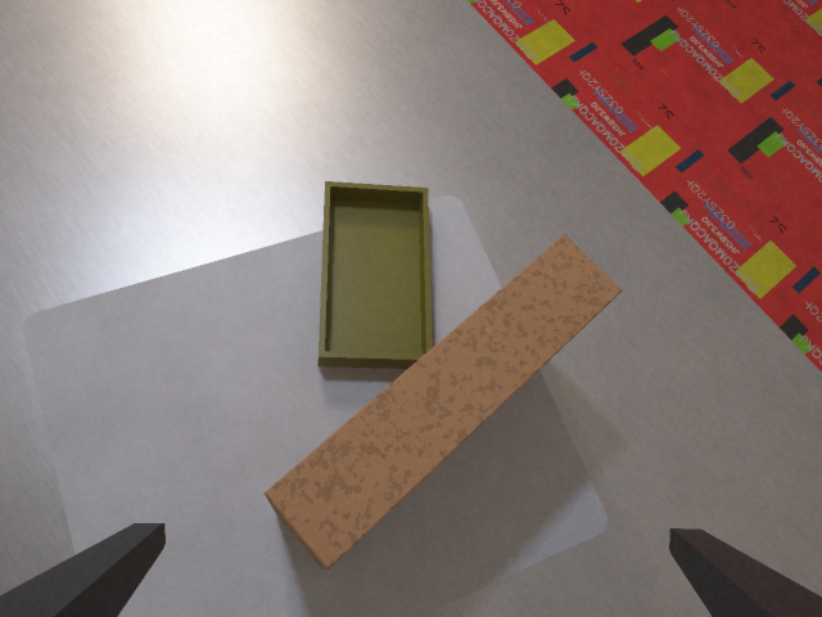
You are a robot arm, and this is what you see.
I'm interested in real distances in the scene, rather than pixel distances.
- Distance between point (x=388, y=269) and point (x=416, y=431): 18 cm
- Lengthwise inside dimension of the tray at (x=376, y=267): 12 cm
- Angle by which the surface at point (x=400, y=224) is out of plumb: 90°
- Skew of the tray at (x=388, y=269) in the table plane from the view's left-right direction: 89°
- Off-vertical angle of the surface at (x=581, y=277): 90°
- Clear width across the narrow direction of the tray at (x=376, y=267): 6 cm
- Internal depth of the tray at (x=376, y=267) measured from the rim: 2 cm
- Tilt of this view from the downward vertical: 22°
